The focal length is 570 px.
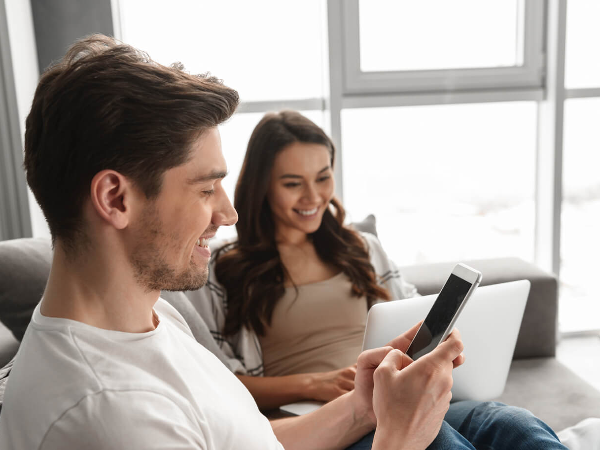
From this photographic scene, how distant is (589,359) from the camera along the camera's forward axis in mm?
2537

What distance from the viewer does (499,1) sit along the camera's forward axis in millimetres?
2543

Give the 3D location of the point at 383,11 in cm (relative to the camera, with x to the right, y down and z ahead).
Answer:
(37, -94, 249)

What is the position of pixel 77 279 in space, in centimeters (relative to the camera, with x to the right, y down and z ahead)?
(-28, 7, 72)

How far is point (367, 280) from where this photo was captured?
171 cm

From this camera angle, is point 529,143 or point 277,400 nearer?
point 277,400

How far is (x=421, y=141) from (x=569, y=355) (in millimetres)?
1203

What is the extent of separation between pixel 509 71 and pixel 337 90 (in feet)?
2.61

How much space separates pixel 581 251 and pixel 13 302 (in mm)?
2524

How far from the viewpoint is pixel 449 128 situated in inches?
104

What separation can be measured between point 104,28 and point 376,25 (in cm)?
114

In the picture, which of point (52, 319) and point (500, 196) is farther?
point (500, 196)

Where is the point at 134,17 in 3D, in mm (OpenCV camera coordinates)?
(-683, -861, 2364)

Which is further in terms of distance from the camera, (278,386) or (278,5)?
(278,5)

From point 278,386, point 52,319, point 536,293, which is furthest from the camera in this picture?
point 536,293

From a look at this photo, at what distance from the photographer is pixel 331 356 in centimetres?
158

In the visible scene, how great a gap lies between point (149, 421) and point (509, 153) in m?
2.44

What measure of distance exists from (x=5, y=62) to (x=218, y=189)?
4.55 feet

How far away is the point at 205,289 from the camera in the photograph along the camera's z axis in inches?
61.4

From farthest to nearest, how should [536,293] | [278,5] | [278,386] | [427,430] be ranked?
[278,5] > [536,293] > [278,386] > [427,430]

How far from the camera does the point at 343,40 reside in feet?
8.04

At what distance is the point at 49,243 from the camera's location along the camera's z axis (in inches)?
58.2

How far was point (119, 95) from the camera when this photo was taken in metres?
0.70
